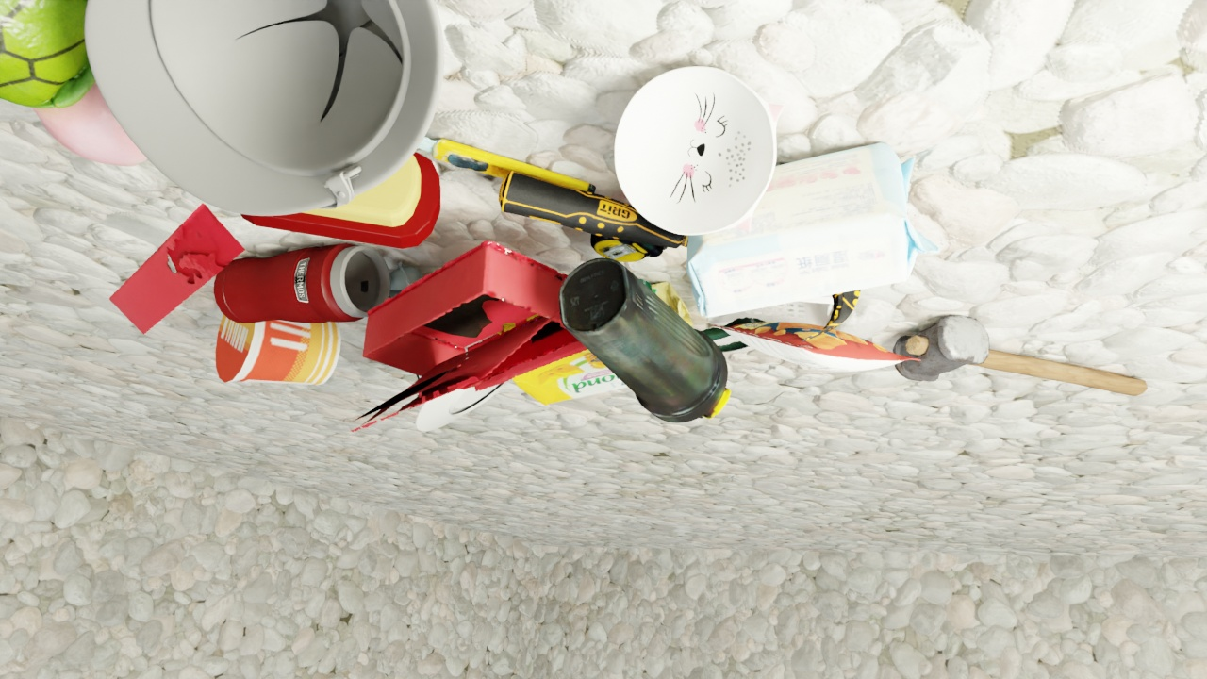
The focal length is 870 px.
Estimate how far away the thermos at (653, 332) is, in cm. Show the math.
Edges: (574, 269), (716, 412)
Physical size parallel to the image plane: about 18.6 cm
Apparent size = sqrt((716 - 574)^2 + (412 - 269)^2) = 202 px
Distance from the camera = focal length * physical size / apparent size = 870 * 18.6 / 202 = 80.1 cm
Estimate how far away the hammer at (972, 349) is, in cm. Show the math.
Edges: (896, 368), (1147, 385)
Physical size parallel to the image plane: about 29.0 cm
Apparent size = sqrt((1147 - 896)^2 + (385 - 368)^2) = 252 px
Distance from the camera = focal length * physical size / apparent size = 870 * 29.0 / 252 = 100.1 cm
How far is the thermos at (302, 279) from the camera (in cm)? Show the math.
Edges: (213, 288), (390, 281)
Physical size parallel to the image plane: about 19.9 cm
Apparent size = sqrt((390 - 213)^2 + (288 - 281)^2) = 177 px
Distance from the camera = focal length * physical size / apparent size = 870 * 19.9 / 177 = 97.8 cm
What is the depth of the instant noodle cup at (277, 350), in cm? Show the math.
Edges: (215, 348), (338, 355)
Physical size parallel to the image plane: about 16.2 cm
Apparent size = sqrt((338 - 215)^2 + (355 - 348)^2) = 123 px
Distance from the camera = focal length * physical size / apparent size = 870 * 16.2 / 123 = 114.6 cm
